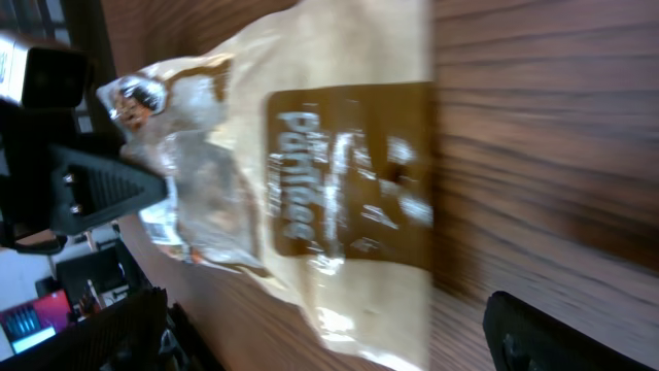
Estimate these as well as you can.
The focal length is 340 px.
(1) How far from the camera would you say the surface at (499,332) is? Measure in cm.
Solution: 8.6
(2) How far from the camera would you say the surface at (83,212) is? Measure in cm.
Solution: 21.5
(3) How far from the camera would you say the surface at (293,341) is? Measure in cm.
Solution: 26.5
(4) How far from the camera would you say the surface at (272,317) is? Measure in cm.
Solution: 28.4
